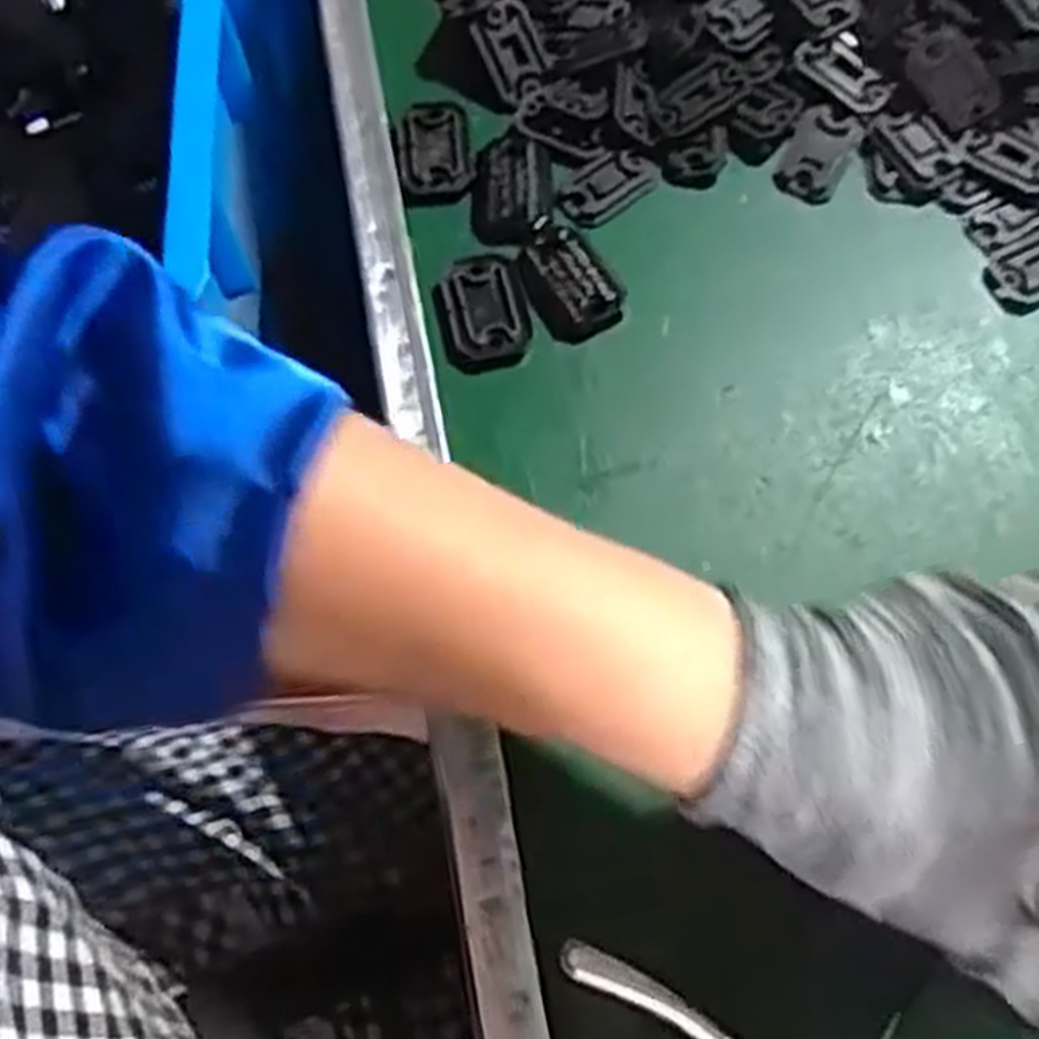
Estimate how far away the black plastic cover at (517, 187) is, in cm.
43.2
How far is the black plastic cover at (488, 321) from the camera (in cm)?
40.9
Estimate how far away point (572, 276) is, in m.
0.41
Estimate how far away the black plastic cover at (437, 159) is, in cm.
43.7
